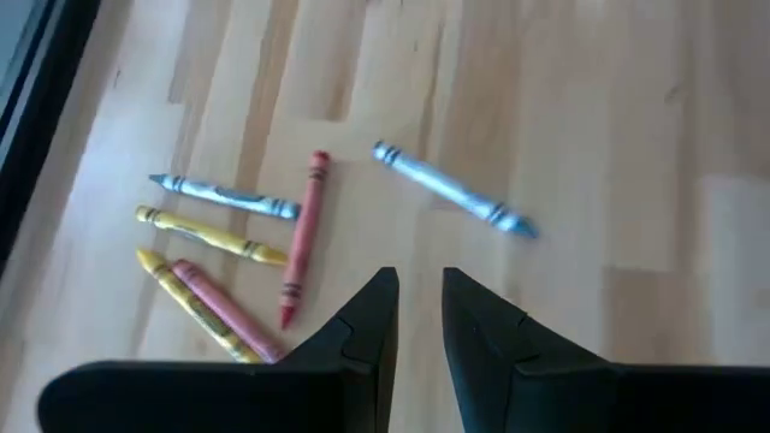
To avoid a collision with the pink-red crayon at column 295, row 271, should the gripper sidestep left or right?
Right

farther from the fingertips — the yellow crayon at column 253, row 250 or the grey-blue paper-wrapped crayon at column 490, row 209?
The yellow crayon

